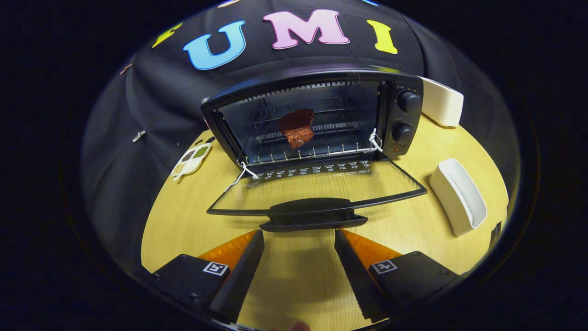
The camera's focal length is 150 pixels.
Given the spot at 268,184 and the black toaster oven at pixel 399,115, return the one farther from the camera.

spot at 268,184

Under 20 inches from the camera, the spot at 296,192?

Yes

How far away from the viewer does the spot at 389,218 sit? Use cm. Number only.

18.4

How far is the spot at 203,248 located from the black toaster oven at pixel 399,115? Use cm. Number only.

42.3

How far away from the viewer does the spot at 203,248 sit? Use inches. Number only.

7.8

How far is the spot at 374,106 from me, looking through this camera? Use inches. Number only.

7.5

